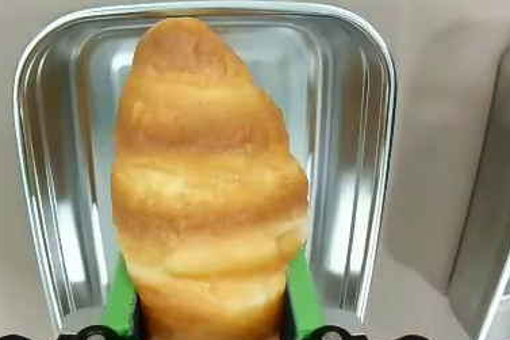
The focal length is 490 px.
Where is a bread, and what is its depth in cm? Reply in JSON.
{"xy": [207, 183], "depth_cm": 11.5}
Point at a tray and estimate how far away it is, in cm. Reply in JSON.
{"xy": [322, 62], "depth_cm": 20.6}
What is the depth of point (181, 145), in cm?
11.6
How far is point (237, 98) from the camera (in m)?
0.119
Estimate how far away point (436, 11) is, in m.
0.208
